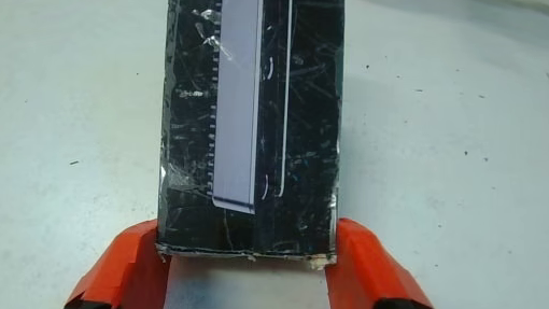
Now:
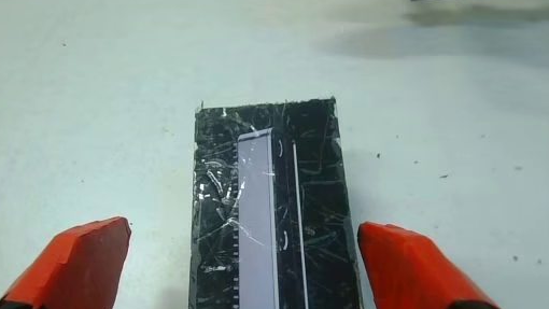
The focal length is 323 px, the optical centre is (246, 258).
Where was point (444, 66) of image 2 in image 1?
[435, 16]
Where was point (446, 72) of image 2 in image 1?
[436, 21]
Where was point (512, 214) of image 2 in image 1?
[471, 128]
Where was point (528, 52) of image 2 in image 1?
[508, 24]
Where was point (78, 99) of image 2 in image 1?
out of view
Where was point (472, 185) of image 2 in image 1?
[441, 102]
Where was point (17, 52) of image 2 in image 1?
out of view
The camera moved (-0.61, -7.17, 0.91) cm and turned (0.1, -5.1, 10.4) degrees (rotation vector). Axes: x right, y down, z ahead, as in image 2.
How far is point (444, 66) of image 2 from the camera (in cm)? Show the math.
Match in image 1: (435, 16)
Lens distortion: small
Corrected for the turn = (435, 16) rotated by (-0.1, 5.1, -10.4) degrees = (425, -30)
Shift in y = -30 - 66 = -96 px
Pixels from centre = -30 - 258 = -288 px
Depth = (focal length × move down - pixels from centre × move ahead) / shift = (323 × (-7.17) - (-288) × 0.91) / (-96) = (-2315.91 - (-262.08)) / (-96) = -2053.83 / (-96) = 21.4 cm
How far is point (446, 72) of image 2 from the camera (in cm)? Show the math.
Match in image 1: (436, 21)
Lens distortion: small
Corrected for the turn = (436, 21) rotated by (-0.1, 5.1, -10.4) degrees = (427, -25)
Shift in y = -25 - 72 = -97 px
Pixels from centre = -25 - 258 = -283 px
Depth = (focal length × move down - pixels from centre × move ahead) / shift = (323 × (-7.17) - (-283) × 0.91) / (-97) = (-2315.91 - (-257.53)) / (-97) = -2058.38 / (-97) = 21.2 cm
